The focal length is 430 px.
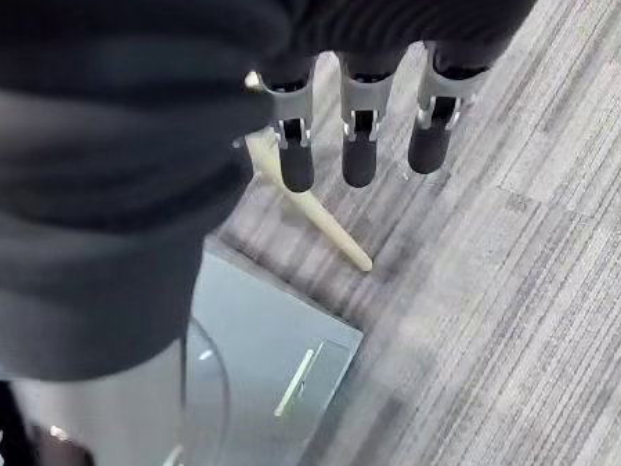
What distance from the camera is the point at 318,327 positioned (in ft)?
1.712

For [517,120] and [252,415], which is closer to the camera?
[252,415]

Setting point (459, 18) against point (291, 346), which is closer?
point (459, 18)

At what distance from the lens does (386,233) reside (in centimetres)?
70.4

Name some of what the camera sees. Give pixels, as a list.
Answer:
- chair leg [313, 212]

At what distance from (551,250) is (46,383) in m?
0.638

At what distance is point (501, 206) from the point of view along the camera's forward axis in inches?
25.39

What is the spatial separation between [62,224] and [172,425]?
0.046 metres

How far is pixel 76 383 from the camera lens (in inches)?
2.55

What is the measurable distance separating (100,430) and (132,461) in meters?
0.010

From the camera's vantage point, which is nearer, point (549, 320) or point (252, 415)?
point (252, 415)

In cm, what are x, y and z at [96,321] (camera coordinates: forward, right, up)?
(6.1, -3.1, -1.3)

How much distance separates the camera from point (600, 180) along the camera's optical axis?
606mm

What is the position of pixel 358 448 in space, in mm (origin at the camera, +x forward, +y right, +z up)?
(586, 65, -291)

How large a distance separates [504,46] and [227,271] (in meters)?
0.308

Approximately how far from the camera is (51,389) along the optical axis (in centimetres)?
6.5

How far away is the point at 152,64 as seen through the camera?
0.158ft

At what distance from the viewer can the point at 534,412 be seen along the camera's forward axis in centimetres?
52.6
